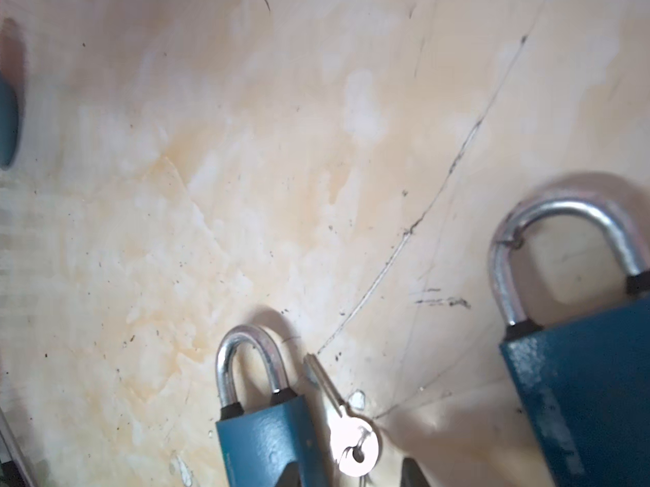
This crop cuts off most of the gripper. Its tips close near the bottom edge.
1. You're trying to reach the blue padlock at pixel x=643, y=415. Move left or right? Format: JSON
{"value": "right"}
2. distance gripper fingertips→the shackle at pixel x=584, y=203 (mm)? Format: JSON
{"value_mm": 88}
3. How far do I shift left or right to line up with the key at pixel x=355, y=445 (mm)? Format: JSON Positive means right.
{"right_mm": 4}
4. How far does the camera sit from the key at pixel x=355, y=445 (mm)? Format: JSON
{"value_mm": 119}
